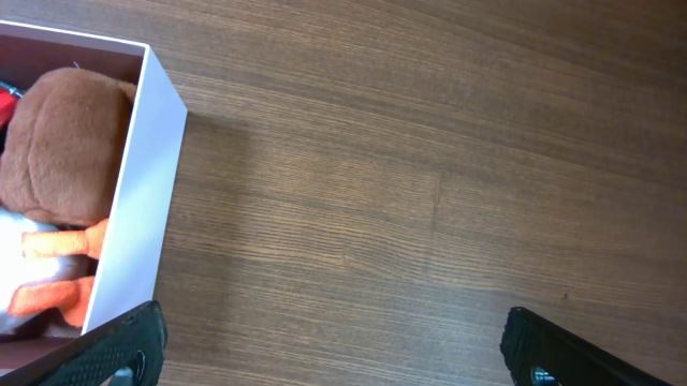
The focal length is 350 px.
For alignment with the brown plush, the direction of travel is left.
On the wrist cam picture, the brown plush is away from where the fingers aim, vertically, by 0.5 centimetres up.
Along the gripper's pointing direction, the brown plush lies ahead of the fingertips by 11.5 centimetres.
